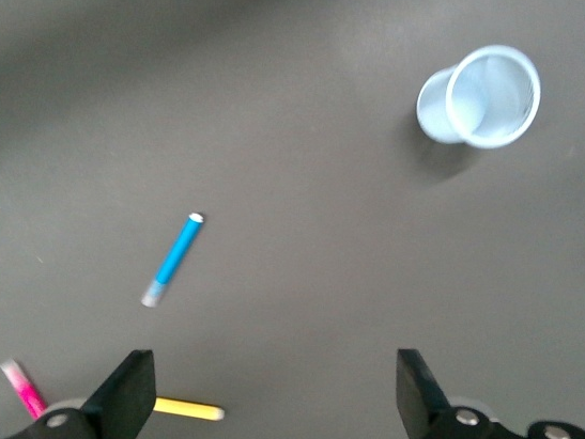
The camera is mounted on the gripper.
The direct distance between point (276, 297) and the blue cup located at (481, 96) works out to 0.340 m.
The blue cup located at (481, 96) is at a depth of 0.467 m.
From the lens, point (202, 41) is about 0.473 m away.
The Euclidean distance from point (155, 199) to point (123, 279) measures 0.112 m.
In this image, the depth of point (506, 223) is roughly 0.506 m.
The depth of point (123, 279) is 0.522 m.
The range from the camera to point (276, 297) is 0.524 m.
